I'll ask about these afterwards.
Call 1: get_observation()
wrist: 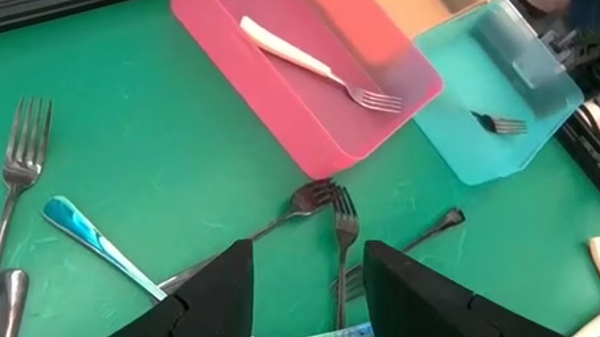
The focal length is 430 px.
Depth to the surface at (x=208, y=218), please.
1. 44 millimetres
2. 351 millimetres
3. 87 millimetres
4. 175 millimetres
2. 351 millimetres
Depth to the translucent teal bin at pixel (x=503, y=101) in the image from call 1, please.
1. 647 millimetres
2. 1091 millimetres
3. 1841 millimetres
1. 647 millimetres
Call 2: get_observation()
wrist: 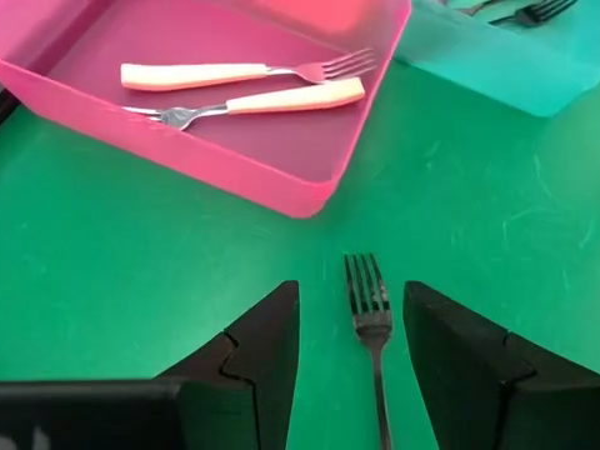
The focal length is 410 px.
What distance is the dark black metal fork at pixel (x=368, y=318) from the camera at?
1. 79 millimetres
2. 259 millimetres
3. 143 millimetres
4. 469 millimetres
2. 259 millimetres
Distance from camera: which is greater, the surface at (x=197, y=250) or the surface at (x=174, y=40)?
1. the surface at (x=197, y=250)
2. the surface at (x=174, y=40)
2. the surface at (x=174, y=40)
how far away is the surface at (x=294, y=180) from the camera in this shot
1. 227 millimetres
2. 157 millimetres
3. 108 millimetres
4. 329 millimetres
1. 227 millimetres
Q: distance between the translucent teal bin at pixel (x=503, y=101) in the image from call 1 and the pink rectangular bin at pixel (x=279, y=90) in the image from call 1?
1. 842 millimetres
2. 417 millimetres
2. 417 millimetres
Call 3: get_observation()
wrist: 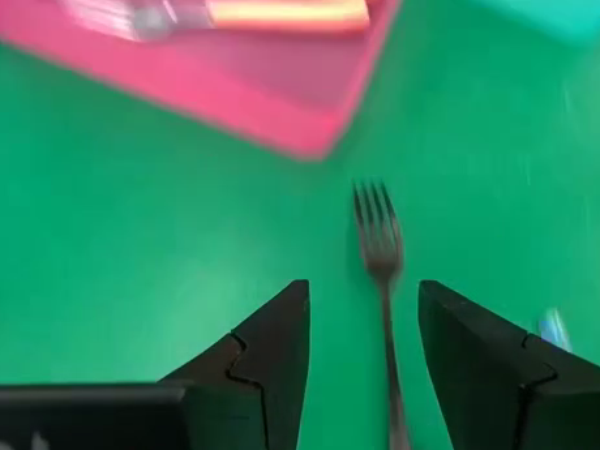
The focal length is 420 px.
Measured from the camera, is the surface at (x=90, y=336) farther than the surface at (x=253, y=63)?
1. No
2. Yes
1. No
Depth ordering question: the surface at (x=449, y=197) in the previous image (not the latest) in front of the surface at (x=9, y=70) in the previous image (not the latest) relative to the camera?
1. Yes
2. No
2. No
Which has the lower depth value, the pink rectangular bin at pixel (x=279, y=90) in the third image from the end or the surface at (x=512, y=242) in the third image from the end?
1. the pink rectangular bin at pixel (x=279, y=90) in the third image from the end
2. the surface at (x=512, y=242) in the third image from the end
1. the pink rectangular bin at pixel (x=279, y=90) in the third image from the end
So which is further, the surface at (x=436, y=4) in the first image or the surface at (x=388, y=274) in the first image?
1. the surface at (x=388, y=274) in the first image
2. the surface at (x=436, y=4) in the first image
2. the surface at (x=436, y=4) in the first image
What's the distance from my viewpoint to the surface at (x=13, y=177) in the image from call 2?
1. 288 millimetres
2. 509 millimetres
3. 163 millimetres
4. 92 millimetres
1. 288 millimetres
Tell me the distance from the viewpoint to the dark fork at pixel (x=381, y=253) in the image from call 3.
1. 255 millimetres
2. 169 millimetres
1. 255 millimetres
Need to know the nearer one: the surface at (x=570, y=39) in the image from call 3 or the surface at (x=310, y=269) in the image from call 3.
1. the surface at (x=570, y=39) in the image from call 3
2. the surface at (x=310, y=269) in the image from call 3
2. the surface at (x=310, y=269) in the image from call 3
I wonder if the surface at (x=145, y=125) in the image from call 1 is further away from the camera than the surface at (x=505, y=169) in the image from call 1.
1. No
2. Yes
1. No
